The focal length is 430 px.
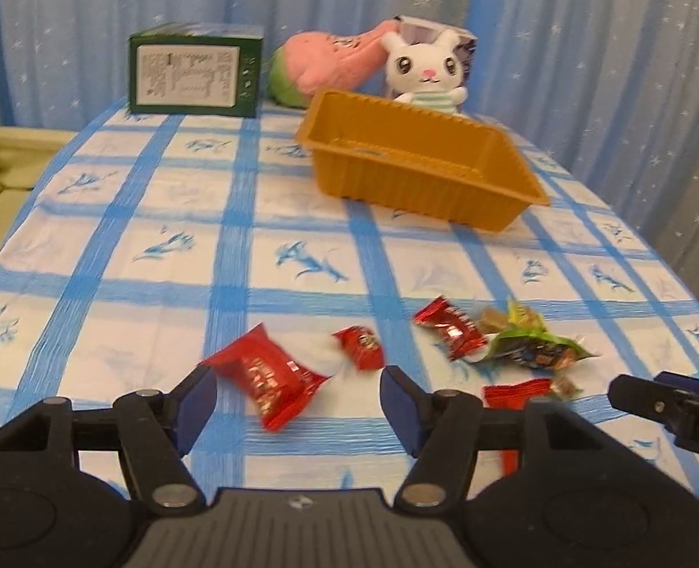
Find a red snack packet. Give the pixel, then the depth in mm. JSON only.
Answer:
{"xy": [266, 375], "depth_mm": 226}

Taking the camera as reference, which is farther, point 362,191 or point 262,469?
point 362,191

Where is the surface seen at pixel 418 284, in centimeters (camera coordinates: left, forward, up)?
(-5.9, 36.2, -0.1)

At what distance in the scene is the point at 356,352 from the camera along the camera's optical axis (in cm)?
27.0

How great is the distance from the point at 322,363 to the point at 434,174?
0.221m

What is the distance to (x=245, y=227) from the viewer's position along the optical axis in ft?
1.241

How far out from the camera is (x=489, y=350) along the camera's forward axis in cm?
27.2

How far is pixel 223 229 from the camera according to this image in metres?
0.367

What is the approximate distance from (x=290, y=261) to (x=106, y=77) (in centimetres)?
97.9

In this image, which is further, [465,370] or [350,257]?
[350,257]

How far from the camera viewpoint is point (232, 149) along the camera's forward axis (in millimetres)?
495

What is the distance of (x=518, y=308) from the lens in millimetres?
335

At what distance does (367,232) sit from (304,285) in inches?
4.23

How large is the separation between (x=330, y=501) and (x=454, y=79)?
0.670 m

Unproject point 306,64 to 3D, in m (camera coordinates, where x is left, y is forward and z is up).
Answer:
(0.062, 0.617, 0.353)

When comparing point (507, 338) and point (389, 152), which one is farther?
point (389, 152)

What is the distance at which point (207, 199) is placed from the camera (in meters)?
0.403

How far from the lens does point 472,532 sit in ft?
0.173
